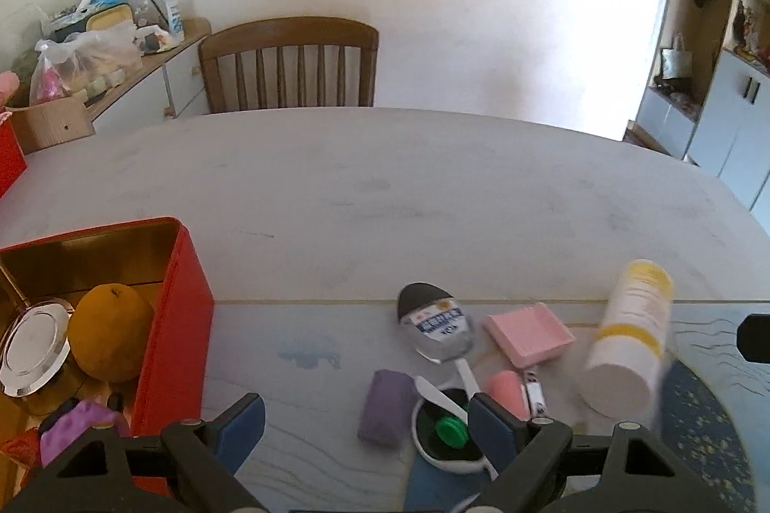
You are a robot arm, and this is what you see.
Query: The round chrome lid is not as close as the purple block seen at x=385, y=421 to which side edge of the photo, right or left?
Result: Right
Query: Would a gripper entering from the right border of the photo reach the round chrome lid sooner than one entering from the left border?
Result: No
